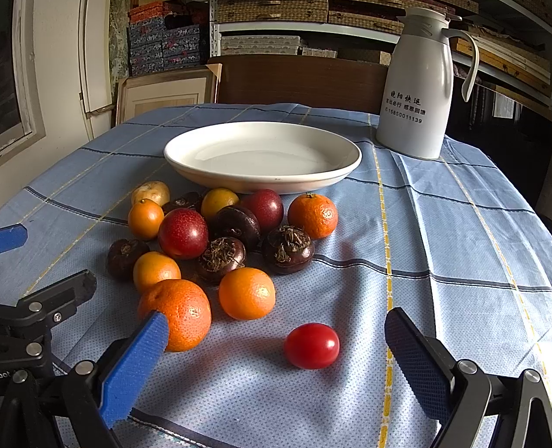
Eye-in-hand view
Along the camera's viewing axis, pixel (257, 180) is 23.7cm out.
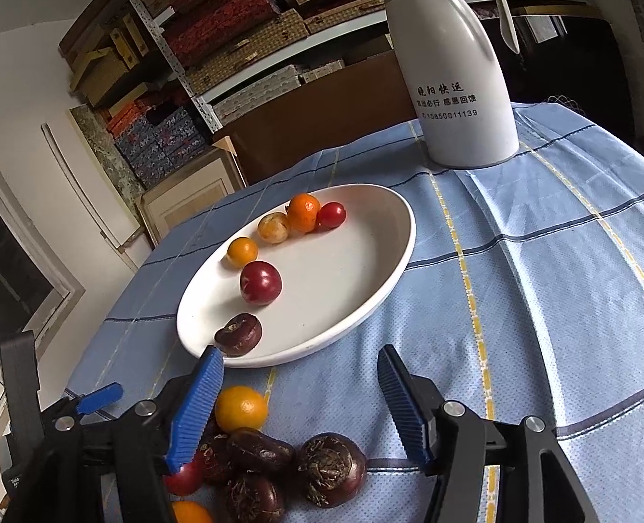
Along the camera's viewing axis, pixel (417, 336) is 19.6cm out.
